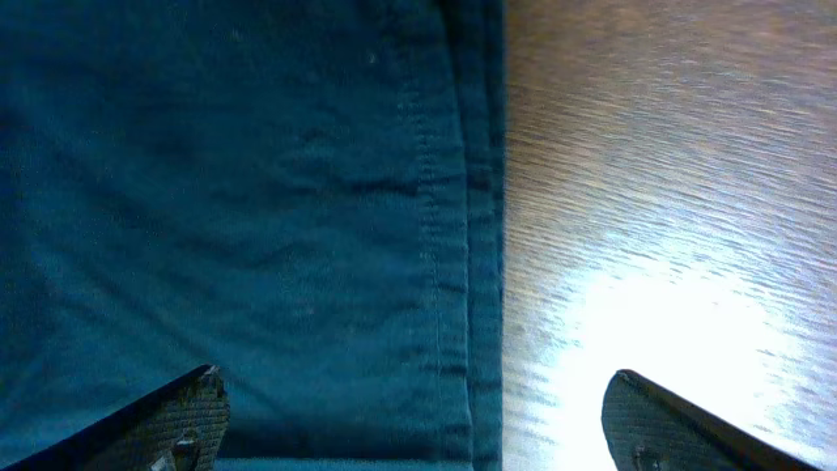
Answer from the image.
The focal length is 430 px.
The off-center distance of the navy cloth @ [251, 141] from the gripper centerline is 5 centimetres left.
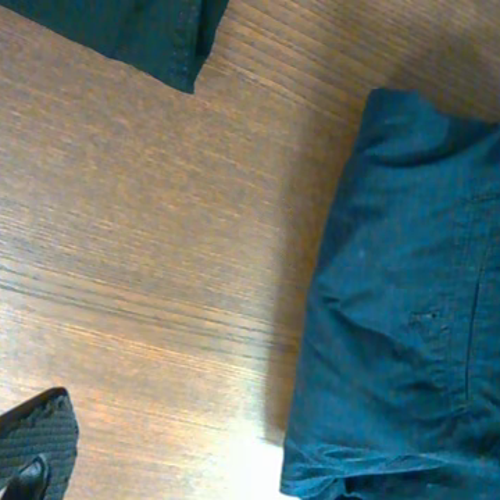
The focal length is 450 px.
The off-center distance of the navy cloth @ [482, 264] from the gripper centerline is 11 centimetres right.
